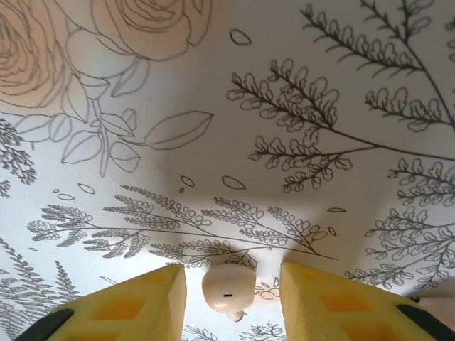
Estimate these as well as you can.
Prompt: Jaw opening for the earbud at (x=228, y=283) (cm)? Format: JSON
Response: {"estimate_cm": 1.9}

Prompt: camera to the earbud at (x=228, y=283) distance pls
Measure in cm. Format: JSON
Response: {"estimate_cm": 9.2}

